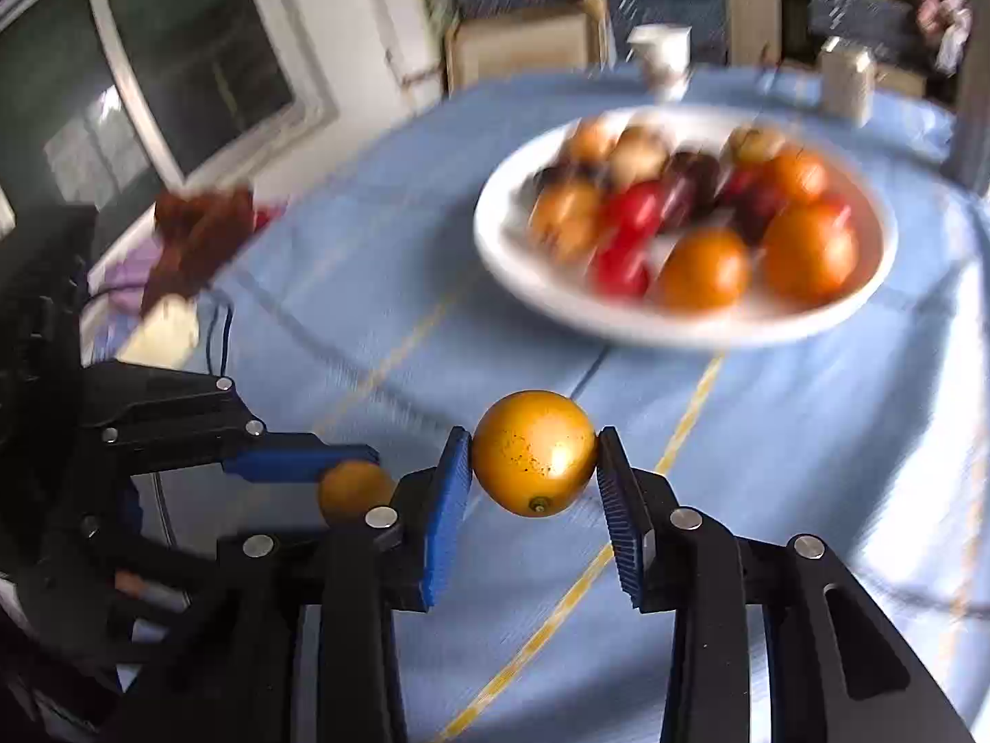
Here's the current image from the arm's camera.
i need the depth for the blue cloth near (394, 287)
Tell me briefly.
The depth of the blue cloth near (394, 287) is 28.3 centimeters.
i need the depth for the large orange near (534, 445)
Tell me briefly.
The depth of the large orange near (534, 445) is 10.5 centimeters.
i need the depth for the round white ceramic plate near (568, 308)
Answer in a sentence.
The depth of the round white ceramic plate near (568, 308) is 17.5 centimeters.
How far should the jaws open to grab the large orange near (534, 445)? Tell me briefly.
Edge to edge, the large orange near (534, 445) spans 3.3 centimeters.
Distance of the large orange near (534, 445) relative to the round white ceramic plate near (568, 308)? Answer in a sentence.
The actual distance between the round white ceramic plate near (568, 308) and the large orange near (534, 445) is close to 8.1 centimeters.
